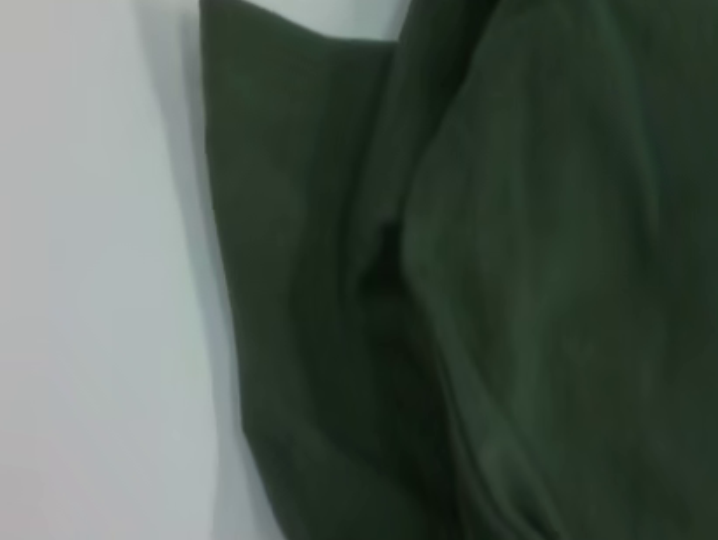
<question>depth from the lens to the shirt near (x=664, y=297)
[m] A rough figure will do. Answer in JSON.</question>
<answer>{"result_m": 0.25}</answer>
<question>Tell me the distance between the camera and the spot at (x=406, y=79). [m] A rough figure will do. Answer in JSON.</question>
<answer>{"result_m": 0.26}</answer>
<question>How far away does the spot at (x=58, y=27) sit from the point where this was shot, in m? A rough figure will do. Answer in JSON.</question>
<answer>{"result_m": 0.25}</answer>
